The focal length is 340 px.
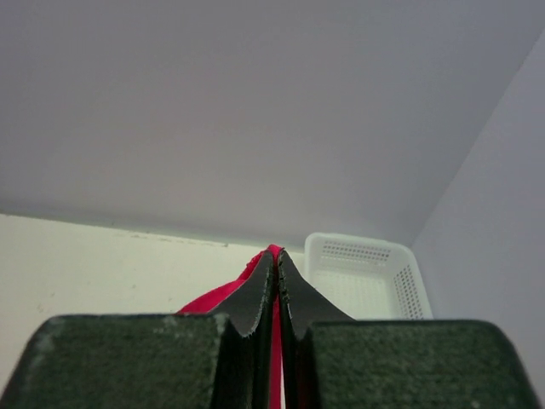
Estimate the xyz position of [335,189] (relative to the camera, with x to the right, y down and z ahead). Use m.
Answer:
(0.129, -0.047, 0.777)

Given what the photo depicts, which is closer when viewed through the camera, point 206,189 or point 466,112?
point 466,112

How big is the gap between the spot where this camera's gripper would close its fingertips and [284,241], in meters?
0.760

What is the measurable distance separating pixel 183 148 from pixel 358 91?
377mm

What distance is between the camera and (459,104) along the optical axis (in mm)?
625

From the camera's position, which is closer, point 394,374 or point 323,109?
point 394,374

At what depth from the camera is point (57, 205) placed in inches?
33.58

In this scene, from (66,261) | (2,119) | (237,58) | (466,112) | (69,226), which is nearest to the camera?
(237,58)

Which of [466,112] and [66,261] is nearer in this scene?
[466,112]

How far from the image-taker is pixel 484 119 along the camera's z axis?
64.4 cm

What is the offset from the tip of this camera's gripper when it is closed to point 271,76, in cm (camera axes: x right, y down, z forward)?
(-1.3, -26.0, 45.6)

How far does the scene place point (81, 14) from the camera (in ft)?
1.795

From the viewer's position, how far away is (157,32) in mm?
561

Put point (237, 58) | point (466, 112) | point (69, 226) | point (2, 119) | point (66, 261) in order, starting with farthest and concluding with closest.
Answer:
point (69, 226)
point (66, 261)
point (2, 119)
point (466, 112)
point (237, 58)

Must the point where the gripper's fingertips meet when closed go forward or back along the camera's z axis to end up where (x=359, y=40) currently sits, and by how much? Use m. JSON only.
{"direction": "forward", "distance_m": 0.406}

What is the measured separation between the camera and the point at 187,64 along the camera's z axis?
596 millimetres

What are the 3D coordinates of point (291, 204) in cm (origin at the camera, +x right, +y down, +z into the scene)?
(3.0, -1.2, 81.7)

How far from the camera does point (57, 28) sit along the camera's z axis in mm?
565

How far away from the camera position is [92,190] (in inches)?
31.99

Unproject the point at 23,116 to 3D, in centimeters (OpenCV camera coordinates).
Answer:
(-53.0, -19.4, 68.4)

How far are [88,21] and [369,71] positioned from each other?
1.595 ft

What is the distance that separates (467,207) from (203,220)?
611 mm

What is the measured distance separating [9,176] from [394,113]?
2.921 ft

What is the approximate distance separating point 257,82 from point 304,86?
0.086 metres

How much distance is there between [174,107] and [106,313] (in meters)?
0.448

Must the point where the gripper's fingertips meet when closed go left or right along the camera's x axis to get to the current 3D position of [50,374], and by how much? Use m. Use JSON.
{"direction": "left", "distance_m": 0.020}

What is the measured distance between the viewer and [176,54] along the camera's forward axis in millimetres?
585
